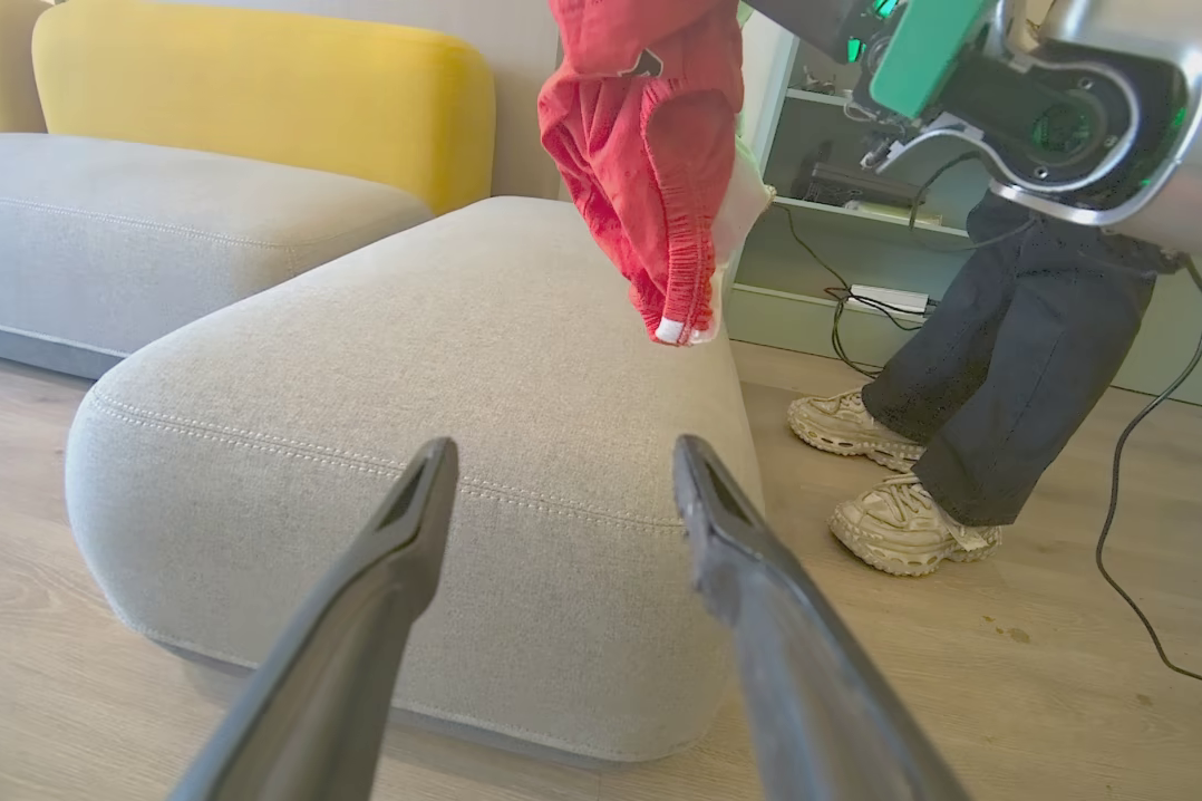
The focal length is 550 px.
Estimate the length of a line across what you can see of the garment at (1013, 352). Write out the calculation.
True span ≈ 28.8 cm
Endpoints: (939, 301), (1092, 408)
Span in the image = √((1092 − 939)² + (408 − 301)²) = 187 px
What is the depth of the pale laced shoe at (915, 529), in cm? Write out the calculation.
True span ≈ 13.2 cm
Endpoints: (890, 573), (933, 500)
Span in the image = √((933 − 890)² + (573 − 500)²) = 85 px
Depth = focal length × true span / span in the image = 550 × 13.2 / 85 = 85.4 cm
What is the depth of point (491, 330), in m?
0.517
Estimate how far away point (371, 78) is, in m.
1.152
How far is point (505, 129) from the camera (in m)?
1.374
